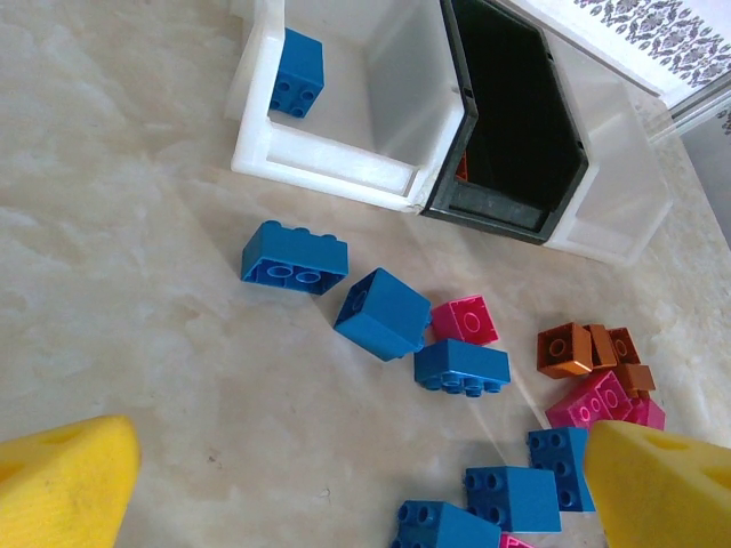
[request] Say whether pixel (69, 507) is located less than 3 cm from the camera that shot this. True or false?
[reply] False.
[request] Say whether pixel (652, 362) is located less than 20 cm from the camera that shot this. True or false?
[reply] False.
[request] Say whether pixel (490, 492) is located less than 40 cm from the camera that shot this. True or false?
[reply] True.
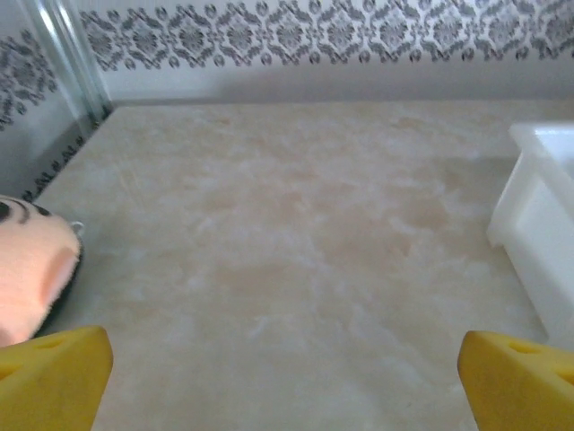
[request] Say whether pixel (125, 173) is located less than 20 cm from the camera that shot this. True or false?
[reply] False.
[request] Say whether pixel (121, 121) is located less than 30 cm from the camera that shot this. True or false?
[reply] False.
[request] Say whether pixel (321, 371) is located less than 39 cm from the camera that shot this. True or false?
[reply] True.
